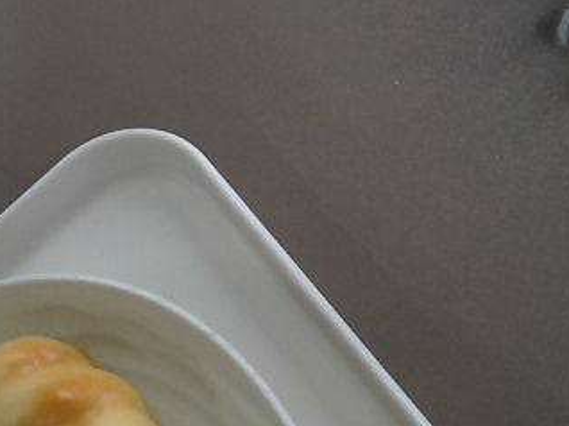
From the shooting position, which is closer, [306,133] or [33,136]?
[306,133]

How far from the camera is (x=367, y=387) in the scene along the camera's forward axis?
0.208 m

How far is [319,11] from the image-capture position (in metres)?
0.260

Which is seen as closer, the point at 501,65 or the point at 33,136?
the point at 501,65

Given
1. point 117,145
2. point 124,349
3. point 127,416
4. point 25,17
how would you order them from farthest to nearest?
point 25,17 > point 117,145 > point 124,349 > point 127,416

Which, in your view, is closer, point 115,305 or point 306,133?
point 115,305

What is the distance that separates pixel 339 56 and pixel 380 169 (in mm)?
41

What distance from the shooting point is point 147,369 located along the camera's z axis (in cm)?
20.9

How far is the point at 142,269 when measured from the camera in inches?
9.64

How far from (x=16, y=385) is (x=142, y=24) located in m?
0.139

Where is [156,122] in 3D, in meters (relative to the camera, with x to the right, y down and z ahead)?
(-0.041, -0.029, 0.265)

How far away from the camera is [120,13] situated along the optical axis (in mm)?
288

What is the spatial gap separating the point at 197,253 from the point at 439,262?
0.070 metres

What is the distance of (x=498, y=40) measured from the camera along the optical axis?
0.771 feet

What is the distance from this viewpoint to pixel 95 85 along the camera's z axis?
0.280 m

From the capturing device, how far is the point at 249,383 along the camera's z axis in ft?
0.633

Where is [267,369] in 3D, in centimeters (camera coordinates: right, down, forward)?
(-0.5, 4.2, 21.9)

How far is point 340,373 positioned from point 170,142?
0.287ft

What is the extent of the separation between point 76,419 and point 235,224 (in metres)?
0.075

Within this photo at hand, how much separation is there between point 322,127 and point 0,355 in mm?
110

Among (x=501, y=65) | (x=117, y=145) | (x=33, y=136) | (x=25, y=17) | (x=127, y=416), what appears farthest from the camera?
(x=25, y=17)

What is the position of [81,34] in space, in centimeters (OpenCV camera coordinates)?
(-7.1, -6.2, 29.0)

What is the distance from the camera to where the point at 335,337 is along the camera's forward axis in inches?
8.40
